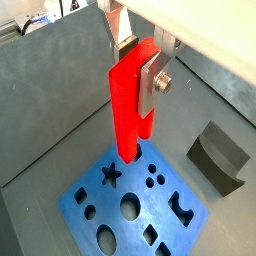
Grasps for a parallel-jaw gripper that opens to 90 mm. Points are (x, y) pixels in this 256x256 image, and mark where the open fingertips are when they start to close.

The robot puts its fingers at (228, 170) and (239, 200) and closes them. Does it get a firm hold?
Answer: Yes

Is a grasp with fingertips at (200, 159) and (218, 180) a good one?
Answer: No

